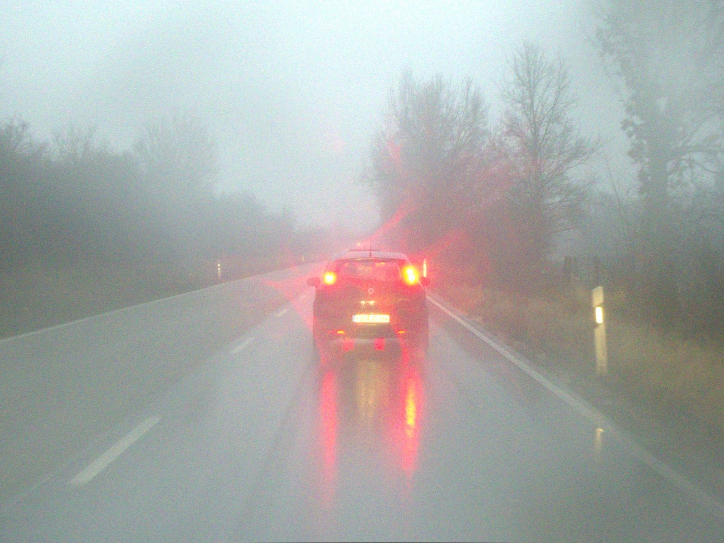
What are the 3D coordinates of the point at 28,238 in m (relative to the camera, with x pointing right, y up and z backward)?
(-9.56, 0.94, -44.49)

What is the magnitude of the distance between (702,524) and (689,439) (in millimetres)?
2472

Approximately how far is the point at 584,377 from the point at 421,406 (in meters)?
3.36

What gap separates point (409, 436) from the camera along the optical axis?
21.2 meters

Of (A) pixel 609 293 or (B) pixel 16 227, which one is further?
(B) pixel 16 227

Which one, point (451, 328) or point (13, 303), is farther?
point (13, 303)

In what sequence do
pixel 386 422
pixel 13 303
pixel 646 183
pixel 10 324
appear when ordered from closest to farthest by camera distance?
pixel 386 422 < pixel 646 183 < pixel 10 324 < pixel 13 303

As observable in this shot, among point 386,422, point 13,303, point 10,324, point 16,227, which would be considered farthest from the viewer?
point 16,227

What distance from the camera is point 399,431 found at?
2120cm

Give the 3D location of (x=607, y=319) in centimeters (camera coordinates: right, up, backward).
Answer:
(290, -56, -1833)

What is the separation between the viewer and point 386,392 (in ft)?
69.6

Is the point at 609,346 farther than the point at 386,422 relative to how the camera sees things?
No

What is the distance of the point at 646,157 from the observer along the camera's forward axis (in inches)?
1124

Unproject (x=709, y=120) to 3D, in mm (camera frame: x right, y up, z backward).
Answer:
(5850, 2530, -26019)

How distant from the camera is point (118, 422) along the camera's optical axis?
1324 cm

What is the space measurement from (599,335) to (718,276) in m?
9.47

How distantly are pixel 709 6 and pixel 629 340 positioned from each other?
34.7 feet

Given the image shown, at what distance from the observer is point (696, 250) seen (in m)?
27.2

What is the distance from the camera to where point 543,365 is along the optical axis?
18.6 meters

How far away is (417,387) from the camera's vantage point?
21190 mm

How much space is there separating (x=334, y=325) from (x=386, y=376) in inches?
39.3

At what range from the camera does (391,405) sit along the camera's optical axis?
21.1 metres

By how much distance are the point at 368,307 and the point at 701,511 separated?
12.0m
